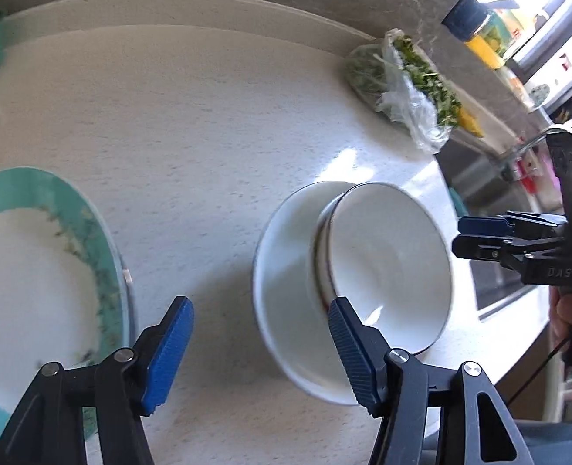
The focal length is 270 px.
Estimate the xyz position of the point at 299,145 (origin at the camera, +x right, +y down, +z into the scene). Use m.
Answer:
(0.017, -0.102, 0.307)

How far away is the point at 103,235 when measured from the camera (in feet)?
0.480

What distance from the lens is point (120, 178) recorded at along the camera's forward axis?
0.214 meters

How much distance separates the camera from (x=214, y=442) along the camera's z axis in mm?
163

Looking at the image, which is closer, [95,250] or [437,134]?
[95,250]

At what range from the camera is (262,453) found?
0.172 meters

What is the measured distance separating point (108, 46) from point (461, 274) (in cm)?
63.8

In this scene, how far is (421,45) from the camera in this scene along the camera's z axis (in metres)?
0.418

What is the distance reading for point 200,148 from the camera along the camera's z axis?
25.6cm

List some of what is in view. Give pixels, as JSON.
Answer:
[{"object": "white plate", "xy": [282, 267]}]

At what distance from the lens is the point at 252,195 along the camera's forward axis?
25.9cm

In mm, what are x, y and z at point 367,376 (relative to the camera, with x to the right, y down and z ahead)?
(26, 44, 72)

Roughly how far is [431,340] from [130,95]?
1.227ft

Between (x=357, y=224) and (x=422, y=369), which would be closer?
(x=422, y=369)

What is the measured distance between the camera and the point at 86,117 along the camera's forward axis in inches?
8.61

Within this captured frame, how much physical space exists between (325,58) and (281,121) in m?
0.225

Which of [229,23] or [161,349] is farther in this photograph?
[229,23]

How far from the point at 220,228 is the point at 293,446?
0.693 ft
